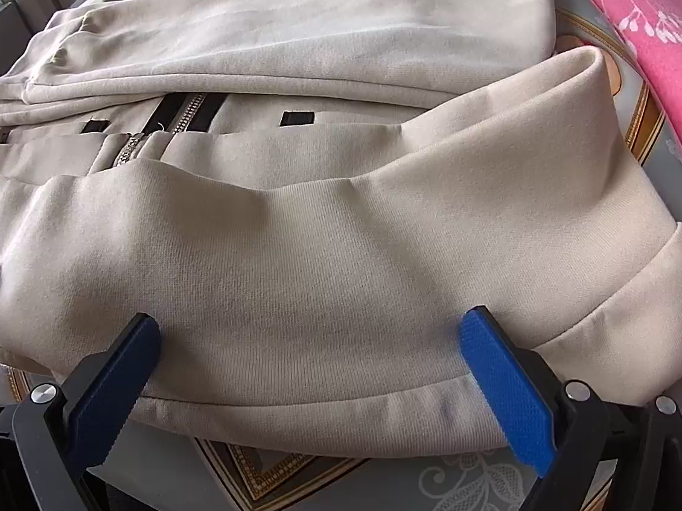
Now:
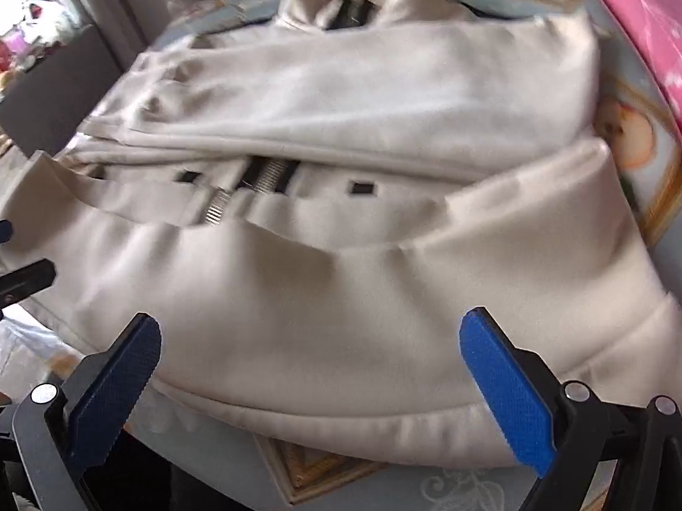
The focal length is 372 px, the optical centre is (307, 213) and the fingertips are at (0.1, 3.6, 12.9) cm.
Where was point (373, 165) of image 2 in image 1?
[310, 92]
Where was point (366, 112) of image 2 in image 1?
[299, 39]
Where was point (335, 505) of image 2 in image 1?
out of view
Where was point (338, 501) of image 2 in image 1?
out of view
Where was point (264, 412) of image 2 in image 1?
[202, 407]
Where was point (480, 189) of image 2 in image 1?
[442, 109]
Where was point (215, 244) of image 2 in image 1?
[118, 193]
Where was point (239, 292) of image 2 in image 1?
[152, 250]
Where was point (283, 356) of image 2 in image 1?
[217, 329]
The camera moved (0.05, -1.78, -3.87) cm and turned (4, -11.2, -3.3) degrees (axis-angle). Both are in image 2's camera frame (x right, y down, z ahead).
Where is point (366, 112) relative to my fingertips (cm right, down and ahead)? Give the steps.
In image 1: (299, 39)
Lens distortion: too large to triangulate
Depth by eye ~ 22.9 cm
Right of the camera ~ 3.8 cm
Down from the camera ~ -6.4 cm
Offset = (right, down, depth) - fingertips = (3.8, -6.4, 22.9) - (0.1, 3.6, 12.9) = (3.7, -10.0, 10.0) cm
Would closing now pinch that exact spot? no
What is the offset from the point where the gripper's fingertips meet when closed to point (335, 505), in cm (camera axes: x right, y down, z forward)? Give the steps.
In image 1: out of view, so can't triangulate
Depth by eye ~ 12.3 cm
Right of the camera ~ 1.2 cm
Down from the camera ~ 12.6 cm
Offset = (right, down, depth) - fingertips = (1.2, 12.6, 12.3) - (0.1, 3.6, 12.9) = (1.1, 9.0, -0.6) cm
Would closing now pinch that exact spot? no
